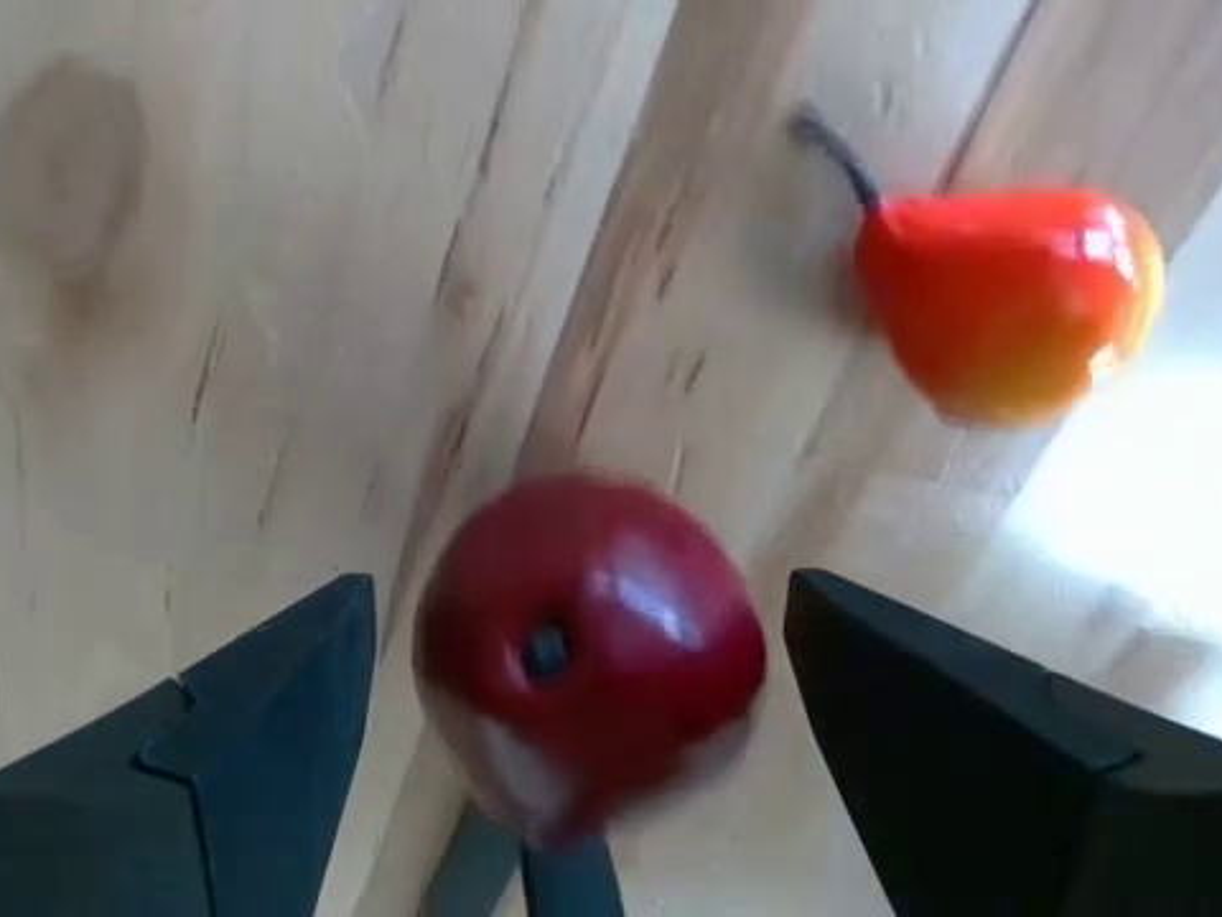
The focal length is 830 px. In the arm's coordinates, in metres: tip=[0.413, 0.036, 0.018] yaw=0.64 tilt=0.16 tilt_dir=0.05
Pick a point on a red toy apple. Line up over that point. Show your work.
Red toy apple: at (584, 648)
Spot straight below the gripper: (596, 597)
Offset right in the picture ~ -0.006 m
Offset up in the picture ~ 0.004 m
Picture right, in the arm's axes = (cos(yaw), sin(yaw)) = (cos(0.64), sin(0.64)) = (0.802, 0.597)
Picture up, in the arm's axes = (-sin(yaw), cos(yaw)) = (-0.597, 0.802)
Move = offset right * picture right + offset up * picture up = -0.006 * (0.802, 0.597) + 0.004 * (-0.597, 0.802) = (-0.007, 0.000) m
New position = tip + move = (0.413, 0.036) + (-0.007, 0.000) = (0.406, 0.036) m
Distance to move = sqrt((-0.007)**2 + 0.000**2) = 0.007 m
Lined up to begin with (within 0.02 m)? 0.007 < 0.02, so yes
